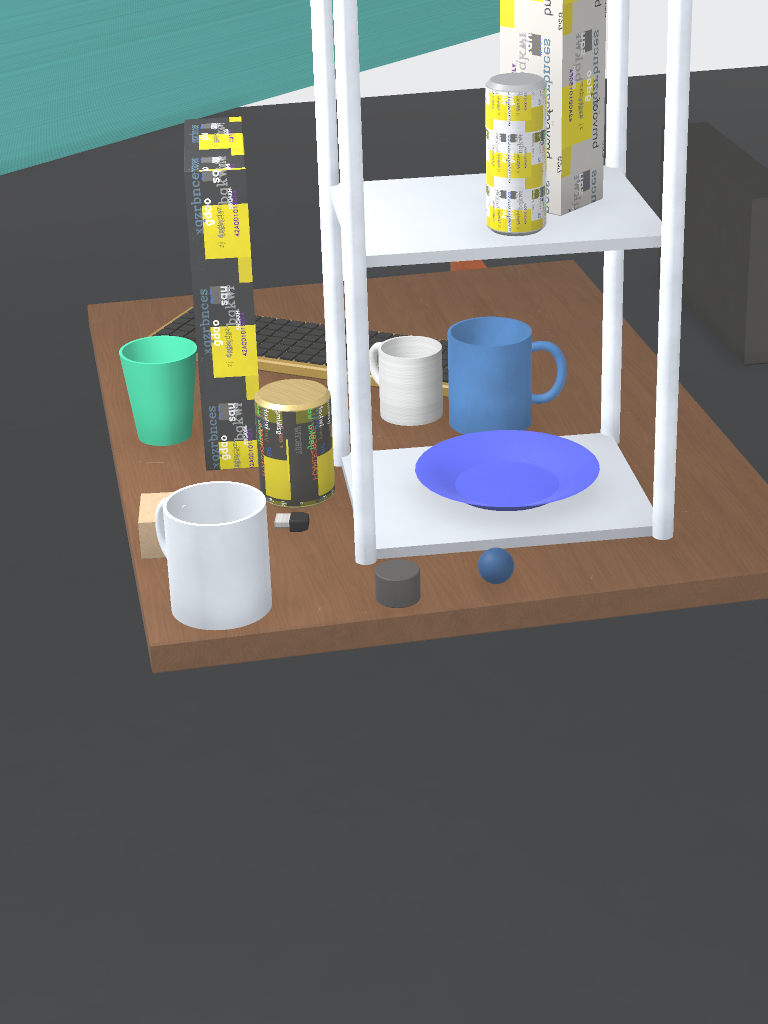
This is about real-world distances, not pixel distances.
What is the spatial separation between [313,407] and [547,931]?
986 millimetres

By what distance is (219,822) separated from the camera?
2881mm

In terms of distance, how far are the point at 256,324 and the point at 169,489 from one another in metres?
0.420

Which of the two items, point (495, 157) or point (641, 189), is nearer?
point (495, 157)

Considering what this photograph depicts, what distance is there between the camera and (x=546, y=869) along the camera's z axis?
275.8 cm

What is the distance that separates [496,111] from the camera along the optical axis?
1749mm

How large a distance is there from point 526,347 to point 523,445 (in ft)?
0.384

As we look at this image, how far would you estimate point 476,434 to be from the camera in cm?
205.9

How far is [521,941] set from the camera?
2621 millimetres

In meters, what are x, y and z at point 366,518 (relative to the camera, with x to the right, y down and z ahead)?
(-0.016, 0.006, 1.857)

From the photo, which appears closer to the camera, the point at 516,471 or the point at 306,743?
the point at 516,471

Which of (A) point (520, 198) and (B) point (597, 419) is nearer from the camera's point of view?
(A) point (520, 198)

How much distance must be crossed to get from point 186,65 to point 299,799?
12.348ft

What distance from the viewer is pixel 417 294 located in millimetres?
2528

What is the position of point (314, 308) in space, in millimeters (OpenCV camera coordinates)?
(-85, -249, 2494)

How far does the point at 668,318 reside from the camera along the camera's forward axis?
1810 millimetres

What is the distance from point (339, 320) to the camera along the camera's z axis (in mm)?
2007
